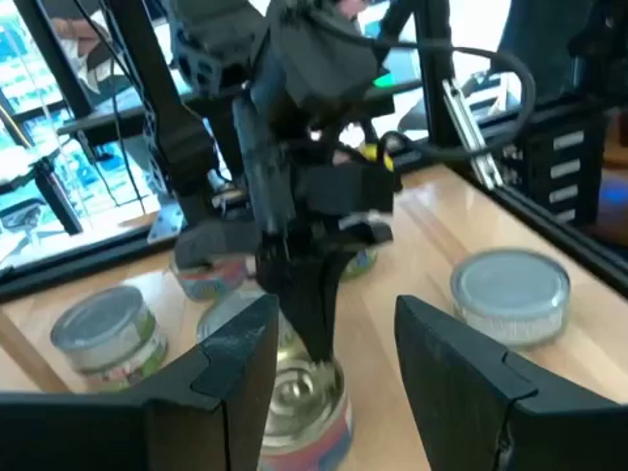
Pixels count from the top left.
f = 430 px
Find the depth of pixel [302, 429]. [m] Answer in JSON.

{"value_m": 0.251}

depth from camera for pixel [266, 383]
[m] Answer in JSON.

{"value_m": 0.083}

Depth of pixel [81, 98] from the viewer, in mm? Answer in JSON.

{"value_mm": 942}

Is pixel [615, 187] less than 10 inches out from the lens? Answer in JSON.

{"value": false}

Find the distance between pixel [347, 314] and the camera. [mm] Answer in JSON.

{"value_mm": 387}

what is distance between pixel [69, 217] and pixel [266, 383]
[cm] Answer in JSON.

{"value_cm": 237.8}

